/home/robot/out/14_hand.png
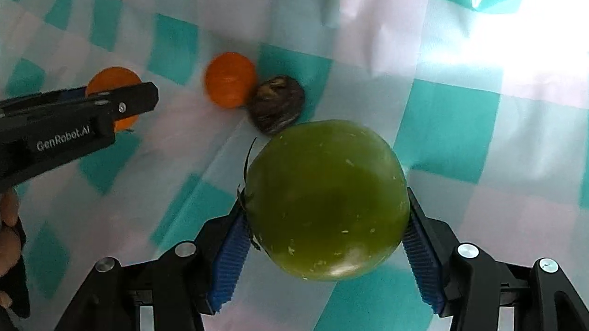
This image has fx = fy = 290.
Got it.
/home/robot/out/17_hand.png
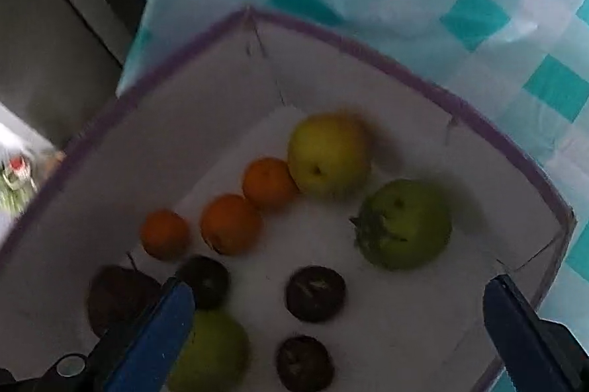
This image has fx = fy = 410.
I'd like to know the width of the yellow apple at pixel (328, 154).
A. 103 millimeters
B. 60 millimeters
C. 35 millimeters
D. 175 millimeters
B
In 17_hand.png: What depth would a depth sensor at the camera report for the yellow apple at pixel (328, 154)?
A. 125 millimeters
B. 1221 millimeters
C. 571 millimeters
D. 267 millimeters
D
